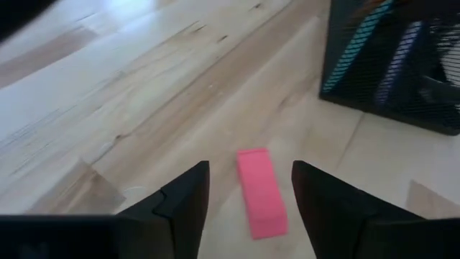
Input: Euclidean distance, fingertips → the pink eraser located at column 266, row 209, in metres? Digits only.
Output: 0.033
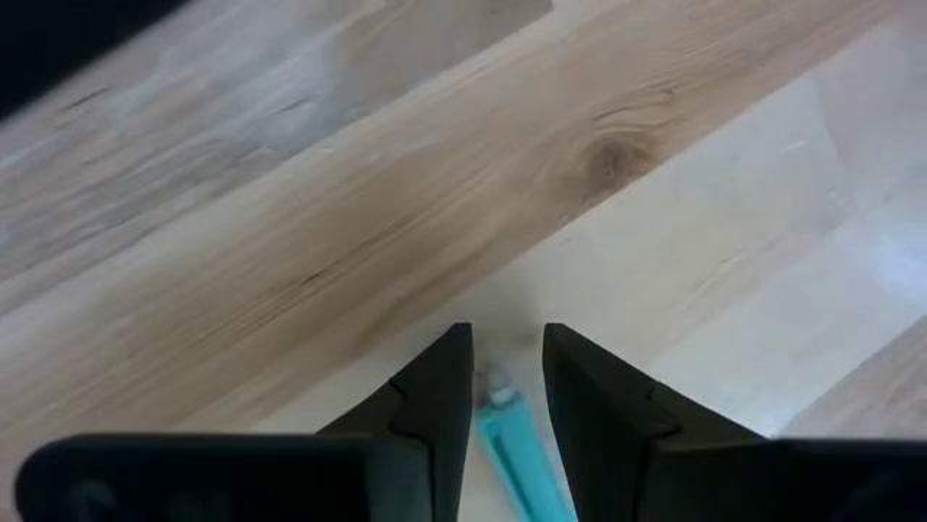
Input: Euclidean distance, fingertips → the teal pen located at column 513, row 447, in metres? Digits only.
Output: 0.023
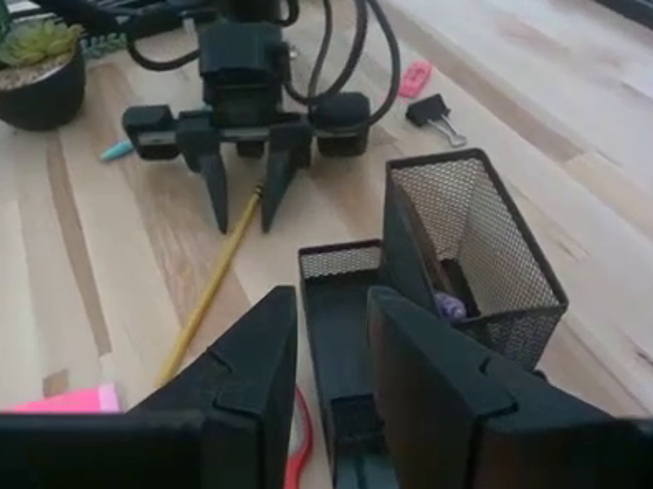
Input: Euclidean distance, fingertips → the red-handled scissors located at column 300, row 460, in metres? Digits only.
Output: 0.201
